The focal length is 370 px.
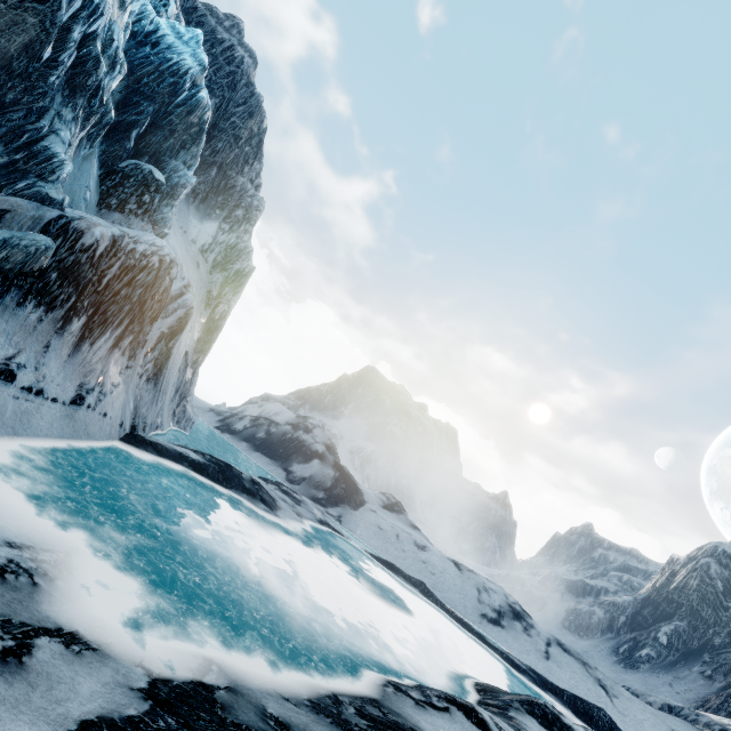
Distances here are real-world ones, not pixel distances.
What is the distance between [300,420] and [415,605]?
23178 mm

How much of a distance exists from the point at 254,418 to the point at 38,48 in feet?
107

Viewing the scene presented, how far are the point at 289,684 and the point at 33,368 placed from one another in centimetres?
880

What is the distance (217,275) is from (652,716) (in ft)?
129

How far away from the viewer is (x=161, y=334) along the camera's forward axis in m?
14.5

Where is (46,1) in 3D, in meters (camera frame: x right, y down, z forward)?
(-6.91, -7.88, 7.91)

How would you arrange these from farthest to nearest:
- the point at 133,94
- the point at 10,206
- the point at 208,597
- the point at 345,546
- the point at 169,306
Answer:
the point at 345,546 → the point at 169,306 → the point at 133,94 → the point at 10,206 → the point at 208,597

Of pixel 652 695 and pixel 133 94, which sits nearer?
pixel 133 94

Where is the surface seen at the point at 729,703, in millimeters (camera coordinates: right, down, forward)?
(28755, 26679, 28891)

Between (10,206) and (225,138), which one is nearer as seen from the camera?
(10,206)

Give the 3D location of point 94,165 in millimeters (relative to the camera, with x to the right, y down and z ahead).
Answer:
(-8147, -6020, 10977)

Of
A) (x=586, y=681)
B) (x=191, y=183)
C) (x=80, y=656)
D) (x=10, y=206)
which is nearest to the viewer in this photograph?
(x=80, y=656)

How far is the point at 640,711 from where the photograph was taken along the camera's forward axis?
23109mm

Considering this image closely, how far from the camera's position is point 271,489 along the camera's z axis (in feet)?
67.8

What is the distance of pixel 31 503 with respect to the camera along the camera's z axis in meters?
6.29

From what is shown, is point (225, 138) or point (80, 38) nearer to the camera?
point (80, 38)

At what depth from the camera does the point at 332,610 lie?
11211 millimetres

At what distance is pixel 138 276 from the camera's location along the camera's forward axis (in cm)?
1111

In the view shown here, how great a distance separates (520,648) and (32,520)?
28.7 metres

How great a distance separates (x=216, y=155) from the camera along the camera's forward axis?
955 inches

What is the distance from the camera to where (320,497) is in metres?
30.8

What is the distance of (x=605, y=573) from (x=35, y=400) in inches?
3229

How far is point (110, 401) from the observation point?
1173cm
